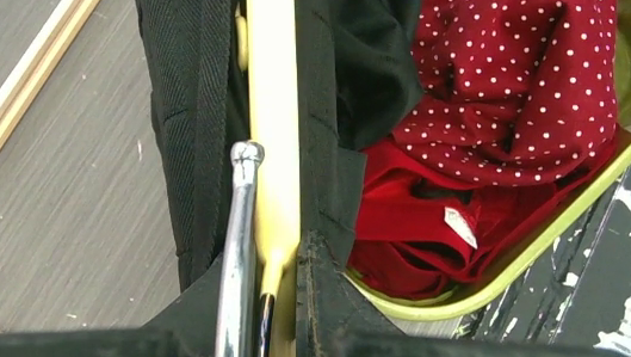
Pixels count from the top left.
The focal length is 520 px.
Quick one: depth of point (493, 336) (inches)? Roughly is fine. The depth of point (493, 336) is 19in.
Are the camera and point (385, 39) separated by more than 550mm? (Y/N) N
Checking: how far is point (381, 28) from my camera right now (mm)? Measured from the camera, point (381, 28) is 332mm away.
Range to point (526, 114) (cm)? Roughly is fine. The depth of point (526, 114) is 34cm.
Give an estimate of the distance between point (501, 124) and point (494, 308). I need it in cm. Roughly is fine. Going straight from point (501, 124) to point (494, 308) covers 21cm.
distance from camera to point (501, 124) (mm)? Along the camera's viewing axis, point (501, 124) is 367mm out.
